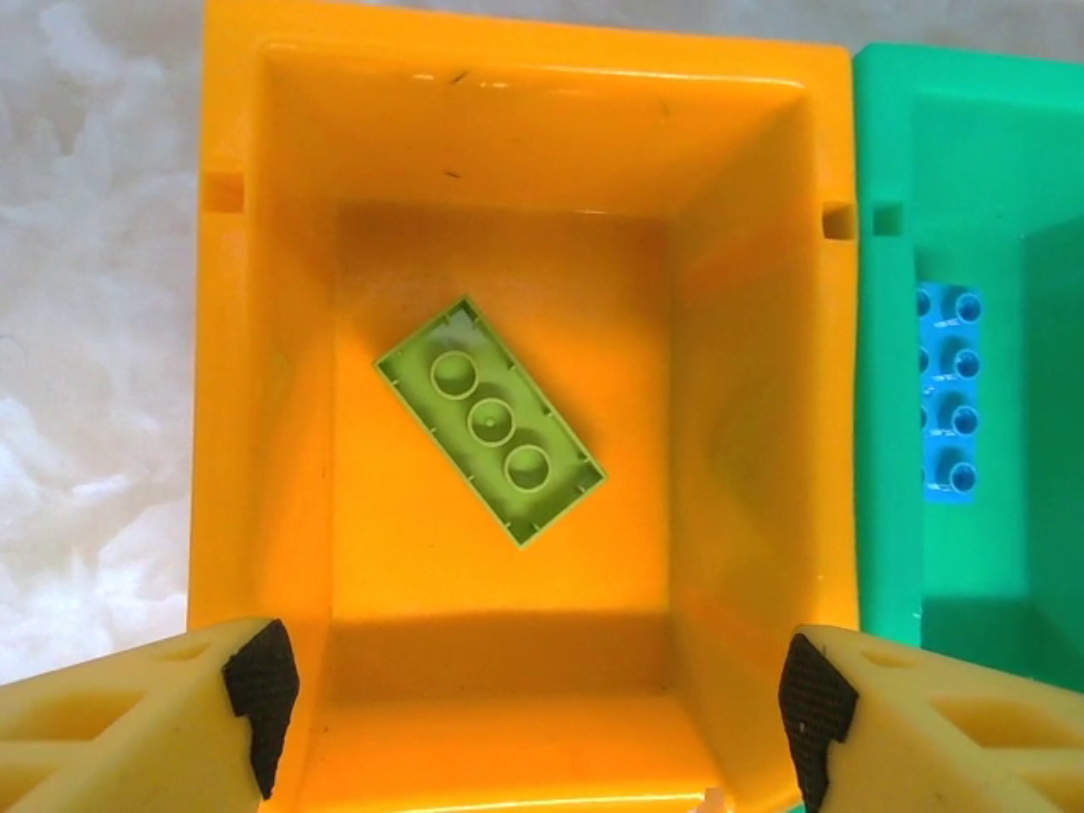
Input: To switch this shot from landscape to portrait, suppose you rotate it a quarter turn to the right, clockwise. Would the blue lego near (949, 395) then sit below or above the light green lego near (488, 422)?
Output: Below
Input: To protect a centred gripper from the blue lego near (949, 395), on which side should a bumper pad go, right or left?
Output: Right
